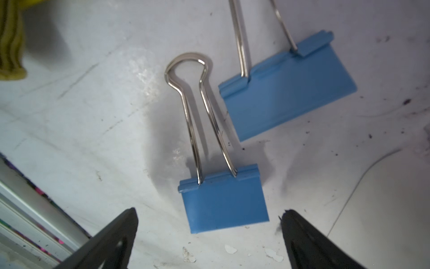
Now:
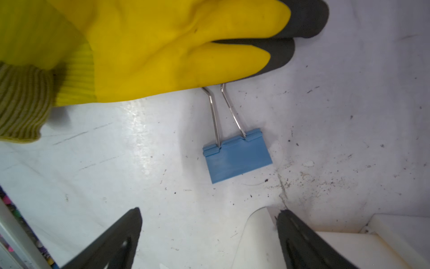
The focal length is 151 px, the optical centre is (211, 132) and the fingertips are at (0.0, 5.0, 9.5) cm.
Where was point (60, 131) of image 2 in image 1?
[60, 71]
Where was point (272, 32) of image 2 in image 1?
out of view
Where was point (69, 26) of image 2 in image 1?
out of view
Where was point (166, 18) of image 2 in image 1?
out of view
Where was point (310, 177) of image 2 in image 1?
out of view
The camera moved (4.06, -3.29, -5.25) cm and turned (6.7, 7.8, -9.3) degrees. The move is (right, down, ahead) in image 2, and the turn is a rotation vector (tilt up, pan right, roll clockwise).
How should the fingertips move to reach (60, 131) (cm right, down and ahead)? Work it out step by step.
In image 1: (60, 71)
Lens distortion: small
With the camera's turn undone = (60, 71) rotated by (-6.7, -7.8, 9.3) degrees = (35, 56)
Disparity in y = 56 − 131 = -75 px
Pixels from centre = 56 − 132 = -76 px
Depth = (focal length × move down − pixels from centre × move ahead) / disparity = (151 × (-3.29) − (-76) × (-5.25)) / (-75) = (-496.79 − 399) / (-75) = -895.79 / (-75) = 11.9 cm
Right of the camera = (x − centre x) × depth / focal length = (60 − 211) × 11.9 / 151 = -11.9 cm
Down from the camera = (y − centre y) × depth / focal length = (131 − 132) × 11.9 / 151 = -0.1 cm
Offset = (right, down, depth) − fingertips = (-11.9, -0.1, 11.9) − (0.0, 5.0, 9.5) = (-11.9, -5.1, 2.4) cm
If I closed now, would that point be between the fingertips? no
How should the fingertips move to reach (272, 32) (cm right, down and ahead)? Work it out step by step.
In image 1: out of view, so can't triangulate
Depth ≈ 7.9 cm
Right of the camera ≈ 3.2 cm
Down from the camera ≈ -4.9 cm
Offset = (right, down, depth) − fingertips = (3.2, -4.9, 7.9) − (0.0, 5.0, 9.5) = (3.2, -9.9, -1.6) cm
If I closed now, would that point be between the fingertips? no
